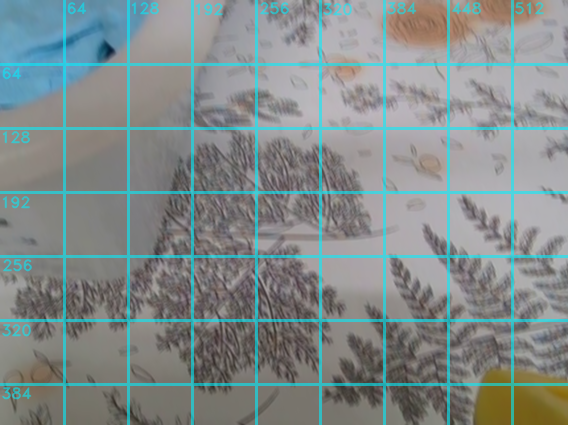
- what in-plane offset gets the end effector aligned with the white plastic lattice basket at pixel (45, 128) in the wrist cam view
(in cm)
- left: 2.8 centimeters; up: 4.8 centimeters
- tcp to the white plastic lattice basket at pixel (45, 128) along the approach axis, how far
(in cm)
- 0.9 centimeters
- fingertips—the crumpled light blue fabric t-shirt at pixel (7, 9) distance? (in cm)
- 18.9 centimeters
